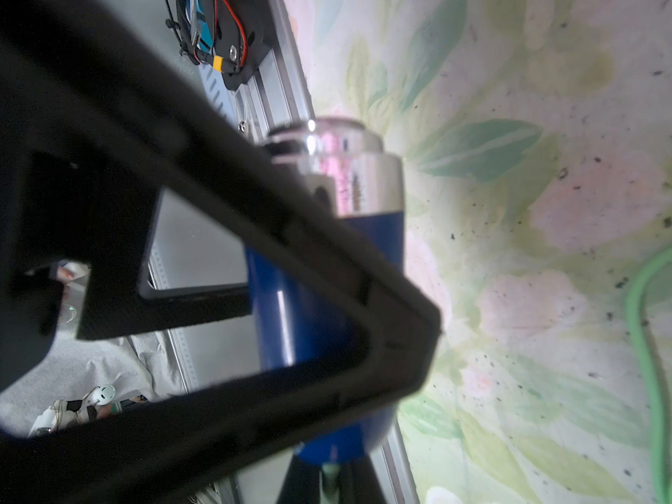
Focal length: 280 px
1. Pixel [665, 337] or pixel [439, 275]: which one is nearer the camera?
pixel [665, 337]
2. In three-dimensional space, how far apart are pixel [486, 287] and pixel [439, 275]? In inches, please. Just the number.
1.0
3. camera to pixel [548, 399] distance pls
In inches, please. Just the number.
5.4
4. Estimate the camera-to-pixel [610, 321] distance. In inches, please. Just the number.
4.6
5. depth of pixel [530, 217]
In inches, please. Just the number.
5.1
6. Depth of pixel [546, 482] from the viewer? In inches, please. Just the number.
5.8
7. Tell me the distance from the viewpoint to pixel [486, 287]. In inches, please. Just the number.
5.8
